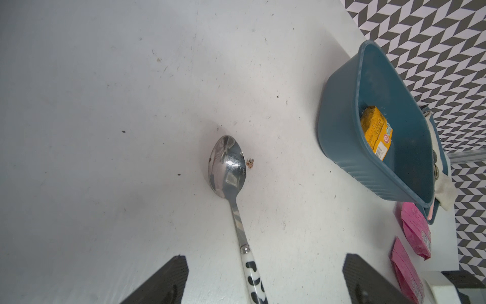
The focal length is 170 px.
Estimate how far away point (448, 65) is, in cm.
41.6
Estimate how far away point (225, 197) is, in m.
0.152
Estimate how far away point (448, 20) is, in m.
0.351
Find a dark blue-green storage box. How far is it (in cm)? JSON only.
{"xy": [339, 110], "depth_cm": 20.3}
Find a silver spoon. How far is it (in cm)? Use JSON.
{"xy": [228, 163], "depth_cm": 13.9}
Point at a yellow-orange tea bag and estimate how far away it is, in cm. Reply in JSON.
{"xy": [376, 132], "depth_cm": 28.1}
